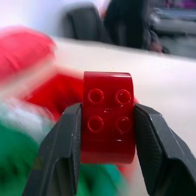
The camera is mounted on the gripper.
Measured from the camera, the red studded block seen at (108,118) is 9.3 cm away.
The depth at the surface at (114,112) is 9.3 cm.
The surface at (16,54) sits 44.5 cm from the camera.
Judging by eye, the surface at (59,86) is 30.4 cm from the camera.
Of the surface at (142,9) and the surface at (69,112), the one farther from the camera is the surface at (142,9).
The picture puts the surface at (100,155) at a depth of 9.3 cm.
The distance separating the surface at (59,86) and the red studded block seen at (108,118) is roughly 22.8 cm.
